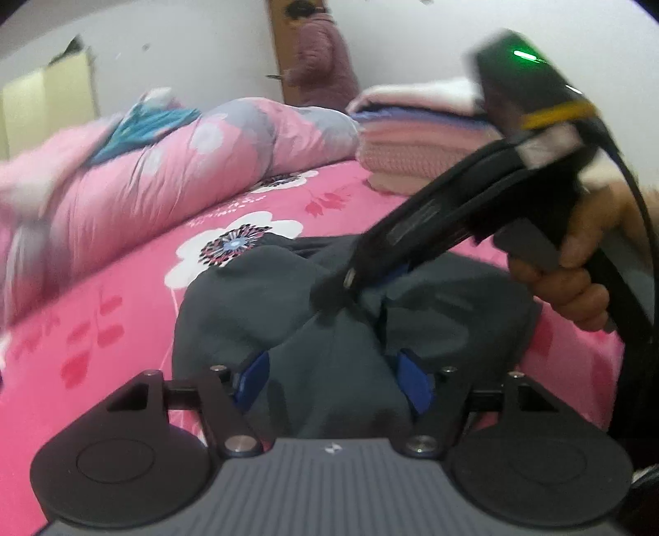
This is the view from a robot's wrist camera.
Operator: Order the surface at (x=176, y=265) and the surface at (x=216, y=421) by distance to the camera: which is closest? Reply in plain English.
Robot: The surface at (x=216, y=421) is closer.
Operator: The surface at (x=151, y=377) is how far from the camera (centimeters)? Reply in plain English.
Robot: Roughly 8.8 centimeters.
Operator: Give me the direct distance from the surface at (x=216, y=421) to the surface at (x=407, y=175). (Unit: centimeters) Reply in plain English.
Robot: Looks like 58.7 centimeters.
